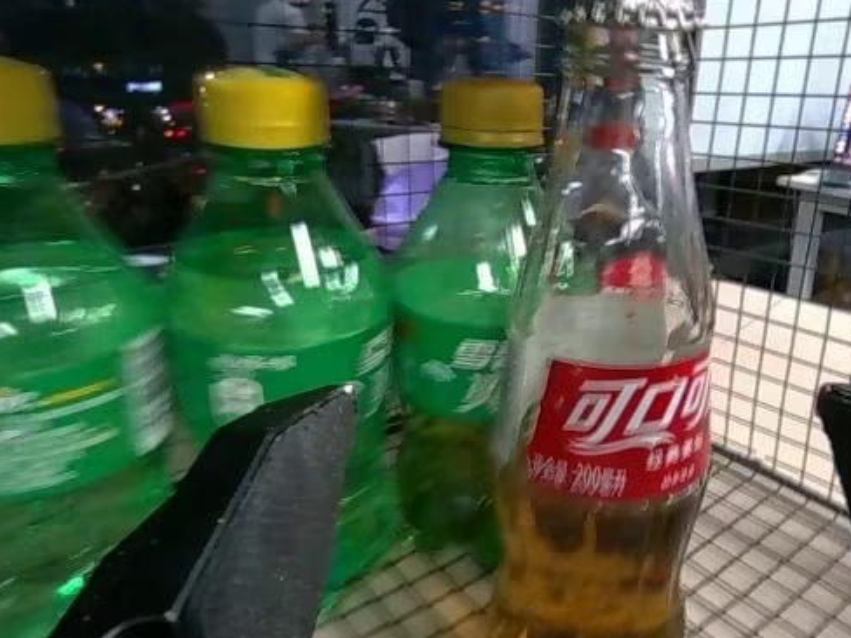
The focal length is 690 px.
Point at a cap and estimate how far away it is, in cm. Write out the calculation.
Position in the image: (13, 112)
Endpoints: (13, 61), (13, 143)
Apparent size = 143 - 61 = 82 px
Real size ≈ 1.7 cm
Distance = focal length × real size / apparent size = 690 × 1.7 / 82 = 14.3 cm
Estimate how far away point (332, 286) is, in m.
0.182
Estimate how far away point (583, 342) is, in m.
0.151
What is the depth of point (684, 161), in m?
0.150
